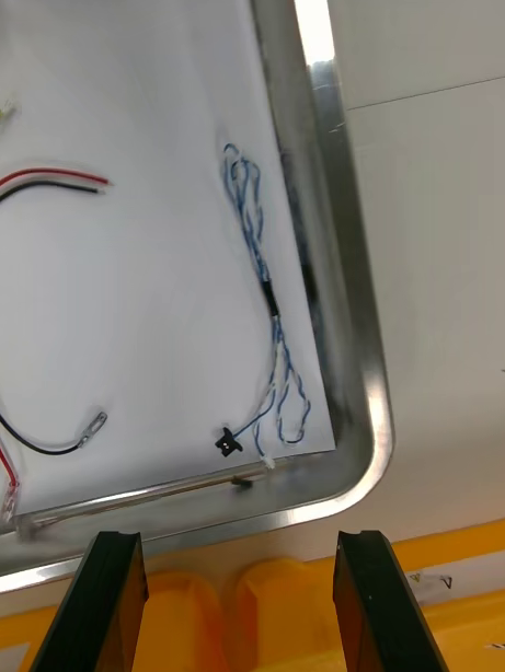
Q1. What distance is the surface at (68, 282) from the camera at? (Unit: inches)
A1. Approximately 7.6 in.

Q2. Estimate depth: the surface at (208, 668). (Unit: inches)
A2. Approximately 7.8 in.

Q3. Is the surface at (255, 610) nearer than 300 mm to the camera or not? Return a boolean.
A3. True

